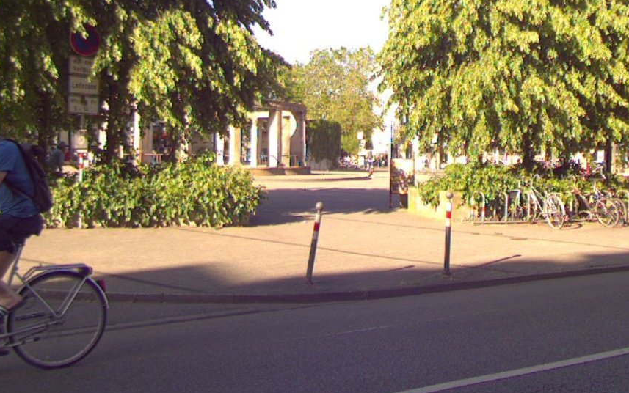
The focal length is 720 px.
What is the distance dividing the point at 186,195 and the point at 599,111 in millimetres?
9920

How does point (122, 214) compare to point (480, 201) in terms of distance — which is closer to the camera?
point (122, 214)

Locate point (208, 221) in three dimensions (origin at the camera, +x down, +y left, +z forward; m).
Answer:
(0.46, 2.05, 14.19)

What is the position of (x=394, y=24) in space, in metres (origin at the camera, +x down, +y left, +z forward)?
(-3.75, -1.83, 16.11)

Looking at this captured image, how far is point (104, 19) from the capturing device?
1329 cm

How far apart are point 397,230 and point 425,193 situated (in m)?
3.17

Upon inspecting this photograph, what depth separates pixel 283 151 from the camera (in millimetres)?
41375

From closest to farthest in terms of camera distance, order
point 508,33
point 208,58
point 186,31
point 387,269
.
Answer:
point 387,269, point 186,31, point 208,58, point 508,33

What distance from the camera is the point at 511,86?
15.5 m

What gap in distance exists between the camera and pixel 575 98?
662 inches

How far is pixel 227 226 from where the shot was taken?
44.7 ft

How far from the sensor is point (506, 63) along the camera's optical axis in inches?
608

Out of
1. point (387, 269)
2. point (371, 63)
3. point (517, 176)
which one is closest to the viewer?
point (387, 269)

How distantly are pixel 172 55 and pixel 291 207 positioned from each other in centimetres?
522

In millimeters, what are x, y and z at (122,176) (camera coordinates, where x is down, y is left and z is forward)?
(-400, 3812, 14643)

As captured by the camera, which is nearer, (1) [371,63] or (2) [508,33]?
(2) [508,33]

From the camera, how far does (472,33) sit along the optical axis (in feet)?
51.3

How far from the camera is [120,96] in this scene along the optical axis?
14371mm

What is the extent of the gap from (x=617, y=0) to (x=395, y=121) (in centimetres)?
587

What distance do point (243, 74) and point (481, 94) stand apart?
619 cm

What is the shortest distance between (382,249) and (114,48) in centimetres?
605

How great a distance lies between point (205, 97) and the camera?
1442 centimetres

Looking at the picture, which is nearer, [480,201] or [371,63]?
[480,201]
